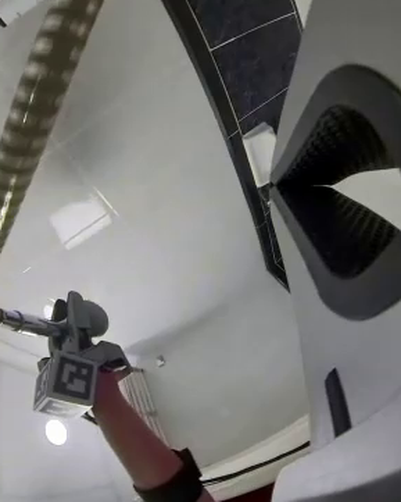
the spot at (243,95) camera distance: 0.52 metres
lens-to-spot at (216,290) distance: 1.13 metres
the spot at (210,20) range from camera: 0.33 metres
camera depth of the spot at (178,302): 1.04 metres
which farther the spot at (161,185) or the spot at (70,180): the spot at (161,185)
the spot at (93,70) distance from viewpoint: 0.30 metres
